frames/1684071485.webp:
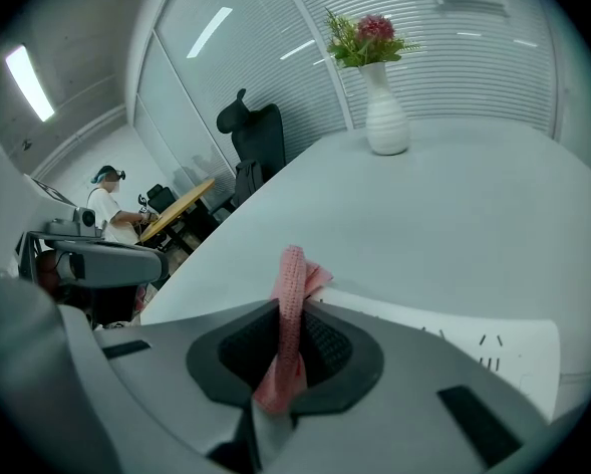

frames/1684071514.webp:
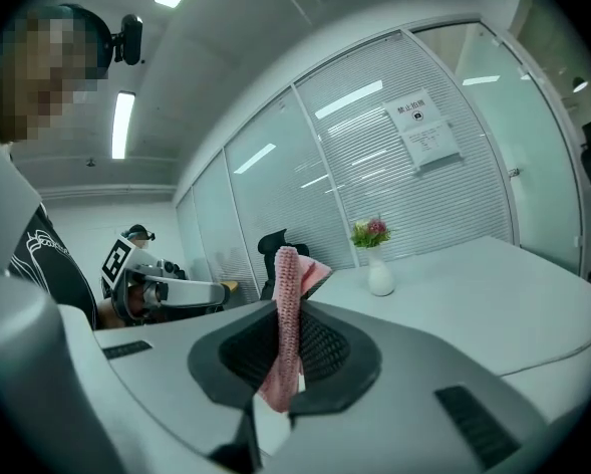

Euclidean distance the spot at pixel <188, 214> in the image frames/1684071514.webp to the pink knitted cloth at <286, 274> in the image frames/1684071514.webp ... 121.5 inches.
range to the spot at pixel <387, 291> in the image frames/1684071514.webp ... 21.2 inches.
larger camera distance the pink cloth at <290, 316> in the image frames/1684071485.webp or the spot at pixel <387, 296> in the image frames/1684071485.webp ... The spot at pixel <387, 296> in the image frames/1684071485.webp.
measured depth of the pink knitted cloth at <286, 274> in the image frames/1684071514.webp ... 3.8 inches.
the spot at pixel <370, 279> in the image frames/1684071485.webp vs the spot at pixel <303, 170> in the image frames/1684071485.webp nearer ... The spot at pixel <370, 279> in the image frames/1684071485.webp.
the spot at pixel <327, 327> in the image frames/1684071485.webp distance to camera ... 2.8 inches.
